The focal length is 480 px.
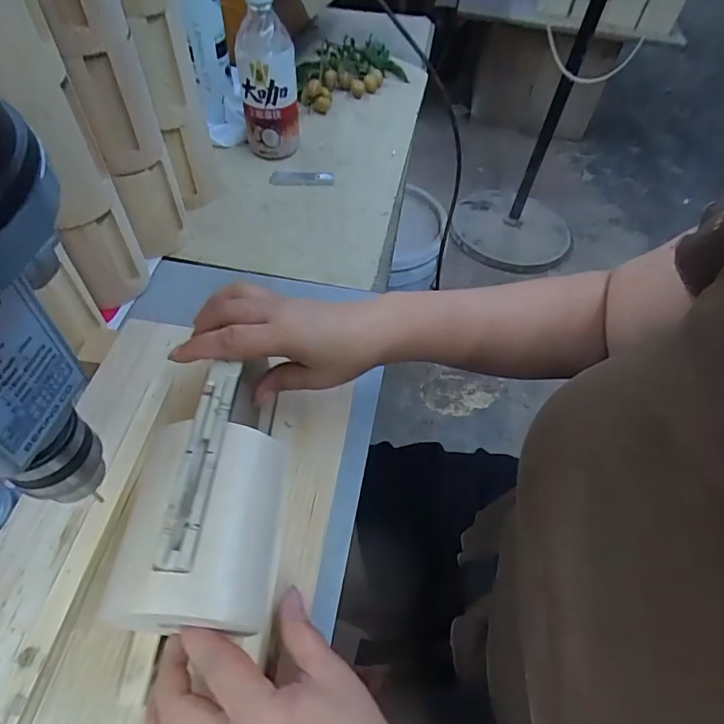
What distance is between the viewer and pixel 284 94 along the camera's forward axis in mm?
563

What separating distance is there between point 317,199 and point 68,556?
0.446 metres

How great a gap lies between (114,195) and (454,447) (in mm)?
998

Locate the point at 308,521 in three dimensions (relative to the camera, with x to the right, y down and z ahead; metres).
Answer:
(-0.037, 0.109, 0.328)

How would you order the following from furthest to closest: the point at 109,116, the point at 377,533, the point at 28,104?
the point at 377,533, the point at 109,116, the point at 28,104

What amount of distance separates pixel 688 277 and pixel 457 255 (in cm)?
131.1

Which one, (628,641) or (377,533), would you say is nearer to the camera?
(628,641)

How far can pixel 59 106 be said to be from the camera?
13.52 inches

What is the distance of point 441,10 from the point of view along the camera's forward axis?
6.569 ft

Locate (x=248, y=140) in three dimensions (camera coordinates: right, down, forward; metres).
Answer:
(-0.149, -0.292, 0.627)

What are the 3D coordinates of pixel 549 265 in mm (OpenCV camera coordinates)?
(622, -321, 1582)

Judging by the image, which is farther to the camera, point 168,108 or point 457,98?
point 457,98

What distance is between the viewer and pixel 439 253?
1.022m

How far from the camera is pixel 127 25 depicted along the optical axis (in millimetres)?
384

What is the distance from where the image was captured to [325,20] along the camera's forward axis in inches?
40.42

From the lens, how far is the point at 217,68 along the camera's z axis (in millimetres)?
601

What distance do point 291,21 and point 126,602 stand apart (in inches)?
30.66

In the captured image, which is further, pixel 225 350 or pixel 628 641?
pixel 225 350

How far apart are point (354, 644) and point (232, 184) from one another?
1.831 ft

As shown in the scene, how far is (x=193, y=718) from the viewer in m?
0.222

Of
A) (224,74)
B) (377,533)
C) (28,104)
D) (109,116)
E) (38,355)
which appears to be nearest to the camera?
(38,355)

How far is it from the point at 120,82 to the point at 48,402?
353 millimetres

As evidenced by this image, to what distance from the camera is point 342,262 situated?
535 millimetres
